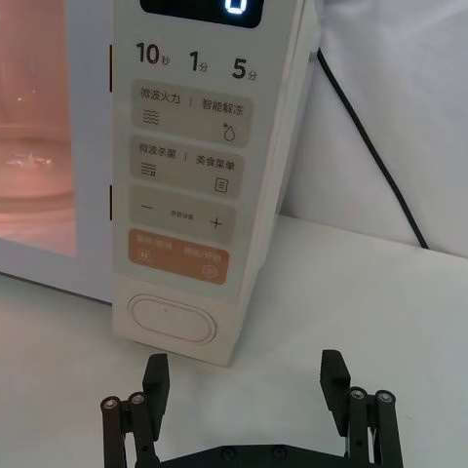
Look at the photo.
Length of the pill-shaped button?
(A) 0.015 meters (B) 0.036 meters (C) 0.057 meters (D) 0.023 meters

(C) 0.057 meters

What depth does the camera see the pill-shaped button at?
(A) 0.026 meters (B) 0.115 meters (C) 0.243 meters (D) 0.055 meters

(C) 0.243 meters

